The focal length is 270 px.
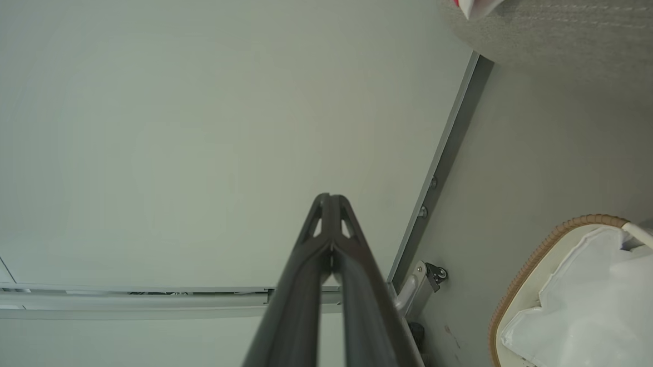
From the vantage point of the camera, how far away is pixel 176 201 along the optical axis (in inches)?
27.41

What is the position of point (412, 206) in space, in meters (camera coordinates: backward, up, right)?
(-0.813, -0.069, 0.256)

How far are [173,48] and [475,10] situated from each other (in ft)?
1.790

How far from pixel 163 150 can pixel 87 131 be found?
162 millimetres

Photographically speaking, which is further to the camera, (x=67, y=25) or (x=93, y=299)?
(x=93, y=299)

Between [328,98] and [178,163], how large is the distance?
1.286ft

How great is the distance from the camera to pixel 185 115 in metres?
0.594

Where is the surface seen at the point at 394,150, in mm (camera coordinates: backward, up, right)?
(-707, 84, 175)

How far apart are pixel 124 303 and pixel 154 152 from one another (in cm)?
44.9

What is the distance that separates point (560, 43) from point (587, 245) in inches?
10.92

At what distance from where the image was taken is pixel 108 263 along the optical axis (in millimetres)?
764

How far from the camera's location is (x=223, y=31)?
524 mm

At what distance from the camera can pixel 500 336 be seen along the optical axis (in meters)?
0.415

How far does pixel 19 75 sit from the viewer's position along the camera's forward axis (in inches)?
19.67

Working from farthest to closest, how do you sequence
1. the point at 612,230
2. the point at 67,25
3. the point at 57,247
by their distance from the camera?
the point at 57,247 > the point at 67,25 > the point at 612,230

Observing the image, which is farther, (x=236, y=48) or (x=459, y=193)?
(x=459, y=193)

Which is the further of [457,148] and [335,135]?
[457,148]

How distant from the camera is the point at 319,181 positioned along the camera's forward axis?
2.386 ft

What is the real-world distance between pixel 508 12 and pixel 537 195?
0.433 meters

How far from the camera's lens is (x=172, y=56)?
53.2cm

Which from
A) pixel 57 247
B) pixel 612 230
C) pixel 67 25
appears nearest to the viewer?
pixel 612 230

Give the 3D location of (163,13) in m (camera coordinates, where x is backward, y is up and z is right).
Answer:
(-0.492, 0.324, -0.310)

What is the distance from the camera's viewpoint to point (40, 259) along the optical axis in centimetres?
71.9
